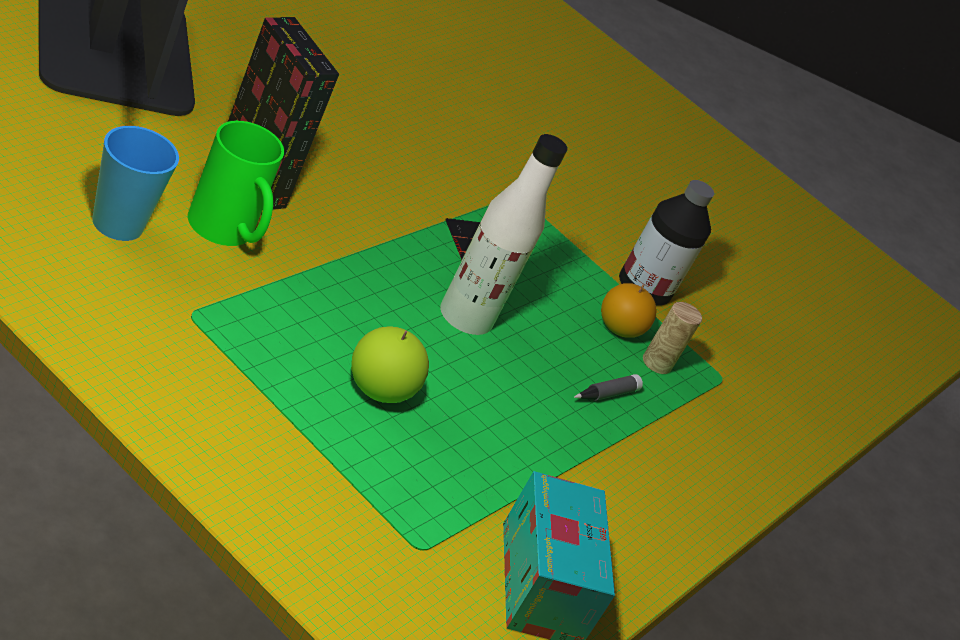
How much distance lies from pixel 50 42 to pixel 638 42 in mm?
2865

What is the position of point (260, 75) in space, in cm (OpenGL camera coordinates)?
(-22.6, 25.2, -175.3)

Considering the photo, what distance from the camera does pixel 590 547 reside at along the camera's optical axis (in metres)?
1.49

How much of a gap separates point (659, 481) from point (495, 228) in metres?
0.30

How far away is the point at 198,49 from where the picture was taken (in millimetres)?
1977

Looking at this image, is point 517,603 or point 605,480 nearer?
point 517,603

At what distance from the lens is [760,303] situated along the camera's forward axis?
6.665 feet

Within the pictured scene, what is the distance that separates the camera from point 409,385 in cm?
160.4

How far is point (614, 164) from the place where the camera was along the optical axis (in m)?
2.14

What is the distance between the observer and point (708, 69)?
180.45 inches

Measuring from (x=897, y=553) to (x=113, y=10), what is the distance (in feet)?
6.79

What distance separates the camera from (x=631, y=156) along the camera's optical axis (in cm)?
217.4

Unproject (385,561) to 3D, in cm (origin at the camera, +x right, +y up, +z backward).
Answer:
(-8.3, -21.1, -148.8)

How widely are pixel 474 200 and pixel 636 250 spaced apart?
0.645ft

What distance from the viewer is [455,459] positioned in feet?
5.30

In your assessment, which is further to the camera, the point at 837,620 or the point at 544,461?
the point at 837,620

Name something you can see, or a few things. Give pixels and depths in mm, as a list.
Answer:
- marker [611, 388]: 1765 mm
